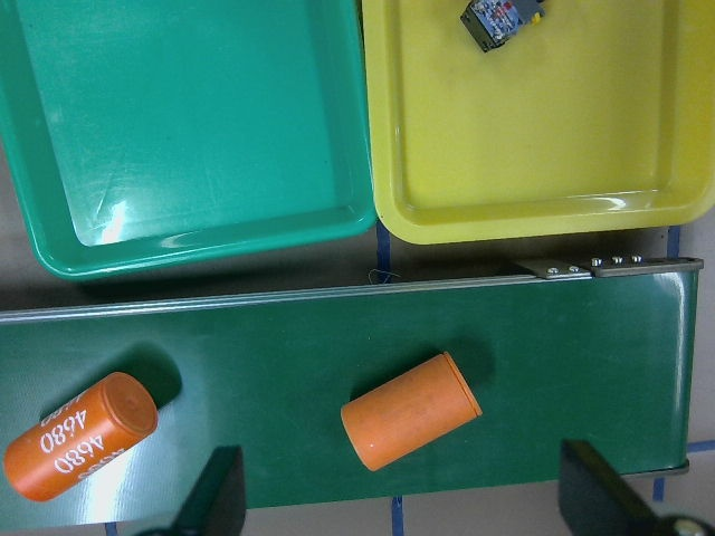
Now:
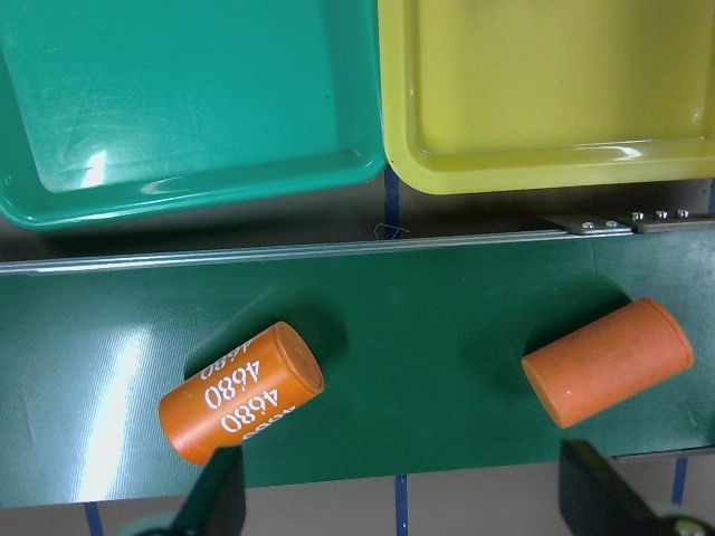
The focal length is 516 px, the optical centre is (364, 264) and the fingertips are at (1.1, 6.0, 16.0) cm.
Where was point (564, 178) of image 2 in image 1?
[539, 228]
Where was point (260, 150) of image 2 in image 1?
[267, 207]
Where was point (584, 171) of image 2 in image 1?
[557, 221]
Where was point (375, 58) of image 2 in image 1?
[366, 127]
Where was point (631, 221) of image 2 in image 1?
[591, 266]
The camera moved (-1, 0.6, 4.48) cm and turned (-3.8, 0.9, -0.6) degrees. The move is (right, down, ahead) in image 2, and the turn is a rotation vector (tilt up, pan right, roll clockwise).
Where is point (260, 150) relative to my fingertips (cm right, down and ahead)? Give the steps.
In image 1: (267, 207)
Lens distortion: small
Without the rotation = (267, 207) rotated by (3.8, -0.9, 0.6) degrees = (258, 171)
Disparity in y = 171 - 150 = 21 px
Pixels from centre = 171 - 264 = -93 px
Depth = (focal length * move down - pixels from centre * move ahead) / disparity = (516 * 0.6 - (-93) * 4.48) / 21 = (309.6 - (-416.64)) / 21 = 726.24 / 21 = 34.6 cm
Right of the camera = (x - centre x) * depth / focal length = (260 - 364) * 34.6 / 516 = -7.0 cm
Down from the camera = (y - centre y) * depth / focal length = (150 - 264) * 34.6 / 516 = -7.6 cm
Offset = (right, down, depth) - fingertips = (-7.0, -7.6, 34.6) - (1.1, 6.0, 16.0) = (-8.1, -13.6, 18.6) cm
If I closed now, would that point be between the fingertips? no
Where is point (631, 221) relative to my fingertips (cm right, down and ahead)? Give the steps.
In image 1: (591, 266)
Lens distortion: small
Without the rotation = (591, 266) rotated by (3.8, -0.9, 0.6) degrees = (582, 234)
Disparity in x = 582 - 631 = -49 px
Pixels from centre = 582 - 364 = 218 px
Depth = (focal length * move right - pixels from centre * move ahead) / disparity = (516 * (-1) - 218 * 4.48) / (-49) = (-516 - 976.64) / (-49) = -1492.64 / (-49) = 30.5 cm
Right of the camera = (x - centre x) * depth / focal length = (631 - 364) * 30.5 / 516 = 15.8 cm
Down from the camera = (y - centre y) * depth / focal length = (221 - 264) * 30.5 / 516 = -2.5 cm
Offset = (right, down, depth) - fingertips = (15.8, -2.5, 30.5) - (1.1, 6.0, 16.0) = (14.7, -8.5, 14.5) cm
If I closed now, would that point be between the fingertips? no
